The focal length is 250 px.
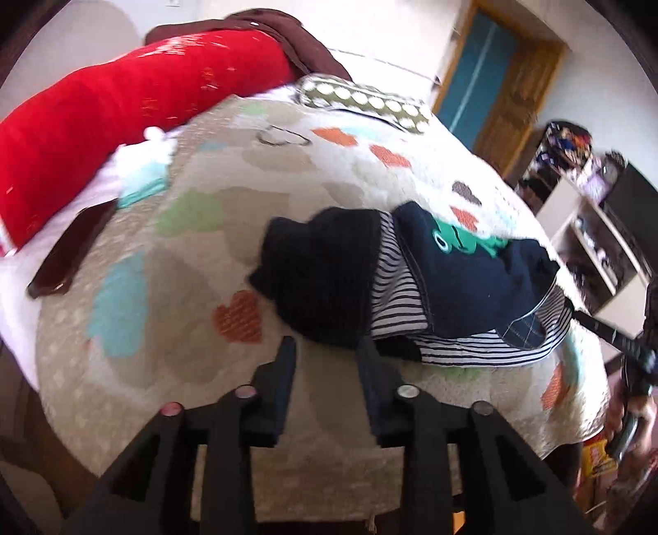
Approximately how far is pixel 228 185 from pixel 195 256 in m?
0.121

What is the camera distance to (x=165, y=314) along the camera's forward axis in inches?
6.49

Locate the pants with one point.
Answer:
[415, 284]

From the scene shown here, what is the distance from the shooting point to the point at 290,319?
0.616 feet

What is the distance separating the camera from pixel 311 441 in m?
0.146

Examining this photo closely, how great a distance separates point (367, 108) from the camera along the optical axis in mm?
604

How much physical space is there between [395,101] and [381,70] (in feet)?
5.038

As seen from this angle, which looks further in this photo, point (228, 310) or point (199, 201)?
point (199, 201)

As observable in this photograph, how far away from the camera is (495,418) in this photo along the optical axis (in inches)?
2.22

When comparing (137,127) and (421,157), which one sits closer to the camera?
(137,127)

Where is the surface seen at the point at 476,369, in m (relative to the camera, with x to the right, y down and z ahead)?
(0.142, 0.088, 0.199)

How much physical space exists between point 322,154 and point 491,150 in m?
2.975

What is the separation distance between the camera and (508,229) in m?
0.392

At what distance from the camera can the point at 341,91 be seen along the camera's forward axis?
0.574 m

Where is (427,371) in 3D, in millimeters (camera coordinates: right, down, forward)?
(85, 80, 192)

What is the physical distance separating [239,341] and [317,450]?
0.315ft

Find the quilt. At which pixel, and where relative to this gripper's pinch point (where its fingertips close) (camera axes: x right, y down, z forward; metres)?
[198,329], offset (-0.095, 0.004, 0.037)

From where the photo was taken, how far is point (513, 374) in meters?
0.202

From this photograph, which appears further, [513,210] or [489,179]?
[489,179]
